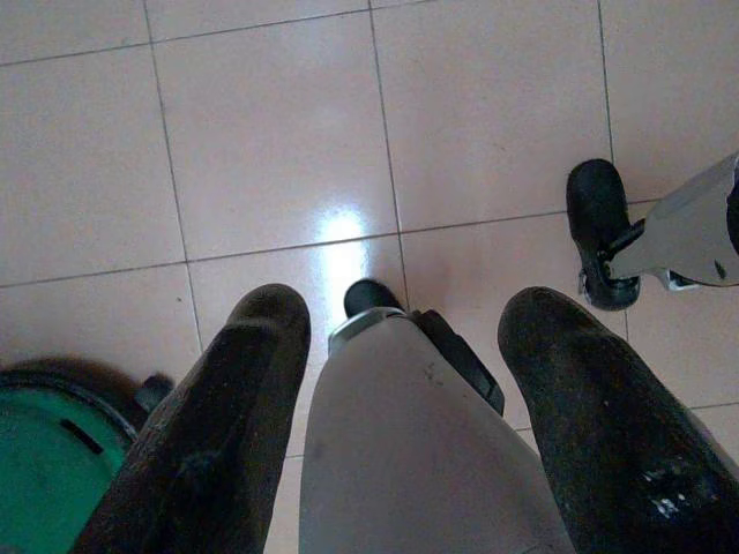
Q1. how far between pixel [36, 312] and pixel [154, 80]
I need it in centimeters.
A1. Somewhere around 35.6 cm.

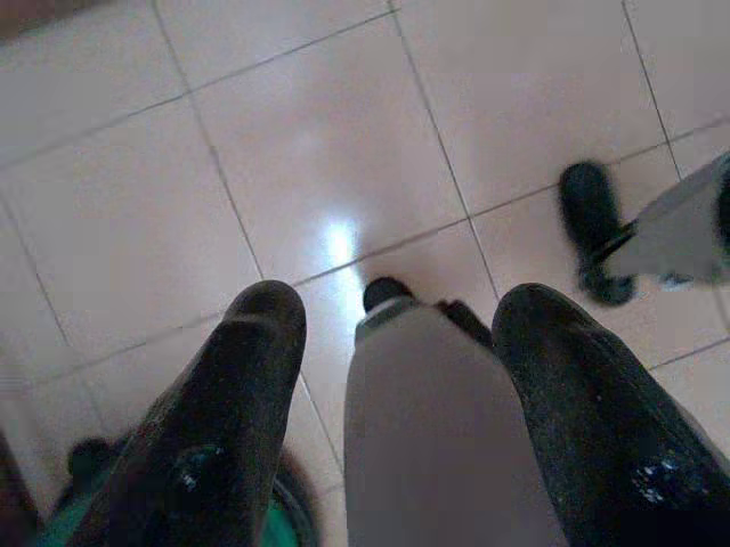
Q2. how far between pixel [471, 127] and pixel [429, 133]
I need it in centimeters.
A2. Somewhere around 5.7 cm.

